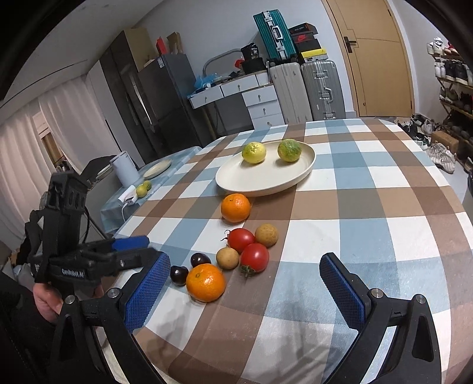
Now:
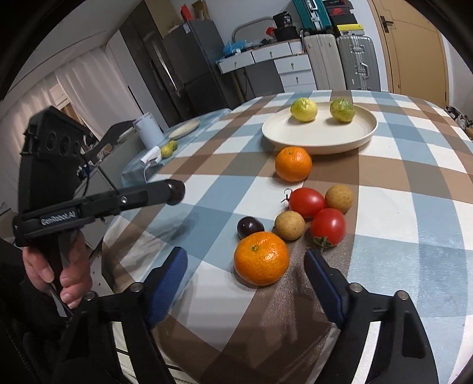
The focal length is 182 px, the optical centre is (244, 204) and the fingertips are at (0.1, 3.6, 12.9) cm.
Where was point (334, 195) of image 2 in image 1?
[259, 233]
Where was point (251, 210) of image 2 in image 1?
[203, 247]
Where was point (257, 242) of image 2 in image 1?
[199, 271]
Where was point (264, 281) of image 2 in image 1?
[206, 298]
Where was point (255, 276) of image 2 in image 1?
[199, 294]
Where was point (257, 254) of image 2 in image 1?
[198, 279]
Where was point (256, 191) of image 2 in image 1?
[208, 231]
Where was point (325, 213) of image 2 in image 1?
[250, 247]
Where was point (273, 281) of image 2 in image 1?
[214, 298]
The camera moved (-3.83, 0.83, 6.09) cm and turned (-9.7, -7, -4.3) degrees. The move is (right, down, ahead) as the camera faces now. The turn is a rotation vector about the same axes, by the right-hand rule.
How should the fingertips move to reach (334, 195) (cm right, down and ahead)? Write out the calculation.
Match in image 1: (259, 233)
Lens distortion: too large to triangulate
Depth by eye ≈ 15.2 cm
Right of the camera ≈ 8.2 cm
Down from the camera ≈ -0.8 cm
From the fingertips = (right, down, depth) − fingertips = (8.2, -0.8, 15.2) − (0.1, 3.6, 12.9) = (8.1, -4.4, 2.3) cm
Between the fingers? no
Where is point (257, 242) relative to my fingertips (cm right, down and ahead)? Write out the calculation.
Match in image 1: (199, 271)
Lens distortion: too large to triangulate
Depth by eye ≈ 12.8 cm
Right of the camera = (x − centre x) × depth / focal length = (257 − 244) × 12.8 / 182 = 0.9 cm
Down from the camera = (y − centre y) × depth / focal length = (242 − 204) × 12.8 / 182 = 2.7 cm
From the fingertips = (right, down, depth) − fingertips = (0.9, 2.7, 12.8) − (0.1, 3.6, 12.9) = (0.8, -0.9, -0.1) cm
Between the fingers? yes
